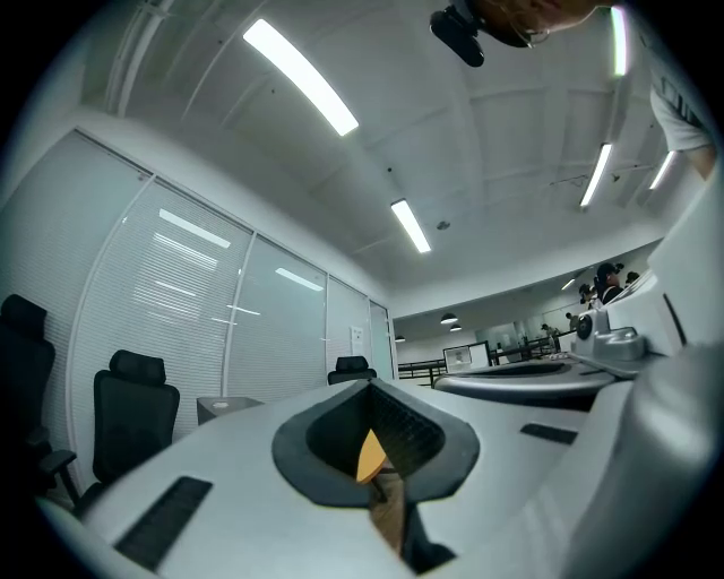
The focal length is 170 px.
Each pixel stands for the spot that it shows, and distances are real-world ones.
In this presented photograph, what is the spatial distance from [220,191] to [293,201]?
1039 mm

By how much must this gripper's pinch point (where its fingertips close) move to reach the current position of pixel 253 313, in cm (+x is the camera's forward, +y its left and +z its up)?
(122.9, 96.2, -15.1)

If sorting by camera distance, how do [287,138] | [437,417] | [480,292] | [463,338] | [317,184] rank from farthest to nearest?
[463,338]
[480,292]
[317,184]
[287,138]
[437,417]

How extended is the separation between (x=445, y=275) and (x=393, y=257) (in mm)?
1325

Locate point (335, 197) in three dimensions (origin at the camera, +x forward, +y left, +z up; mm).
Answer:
(2612, 458, 1556)

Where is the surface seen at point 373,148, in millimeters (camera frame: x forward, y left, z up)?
(1964, -151, 1976)

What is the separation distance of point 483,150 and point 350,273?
2974 mm

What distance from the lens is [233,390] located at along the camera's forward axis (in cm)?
99.1

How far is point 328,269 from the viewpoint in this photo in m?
2.40

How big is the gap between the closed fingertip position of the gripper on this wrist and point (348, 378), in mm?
1749

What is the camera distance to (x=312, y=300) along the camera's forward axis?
2009 mm

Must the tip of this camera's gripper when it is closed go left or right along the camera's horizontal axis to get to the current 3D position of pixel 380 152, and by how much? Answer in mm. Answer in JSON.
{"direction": "right", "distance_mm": 242}

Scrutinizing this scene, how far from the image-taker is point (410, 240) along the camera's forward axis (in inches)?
143.16

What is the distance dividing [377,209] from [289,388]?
2.98 m

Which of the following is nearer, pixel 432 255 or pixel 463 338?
pixel 432 255

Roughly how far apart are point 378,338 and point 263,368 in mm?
2236

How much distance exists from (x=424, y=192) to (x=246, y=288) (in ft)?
9.79

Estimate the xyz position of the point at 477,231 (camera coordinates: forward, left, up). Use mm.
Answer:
(3399, -2664, 1378)

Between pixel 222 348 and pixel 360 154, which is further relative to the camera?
pixel 360 154

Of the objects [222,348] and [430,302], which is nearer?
[222,348]

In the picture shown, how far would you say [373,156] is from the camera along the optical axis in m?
2.07

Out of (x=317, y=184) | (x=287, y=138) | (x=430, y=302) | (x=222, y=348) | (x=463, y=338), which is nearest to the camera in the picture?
(x=222, y=348)

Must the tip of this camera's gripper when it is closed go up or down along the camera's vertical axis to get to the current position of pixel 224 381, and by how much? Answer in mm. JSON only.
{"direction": "down", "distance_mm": 615}

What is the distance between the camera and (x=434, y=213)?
3.02 m

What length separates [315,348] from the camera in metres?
1.82

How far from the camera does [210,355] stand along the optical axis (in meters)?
0.94

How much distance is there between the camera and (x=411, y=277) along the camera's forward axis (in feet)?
13.33
